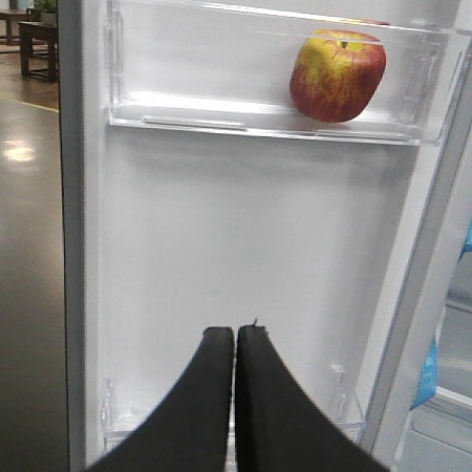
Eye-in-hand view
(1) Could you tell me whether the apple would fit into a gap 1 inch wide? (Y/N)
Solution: N
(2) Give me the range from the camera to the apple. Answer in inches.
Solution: 15.6 inches
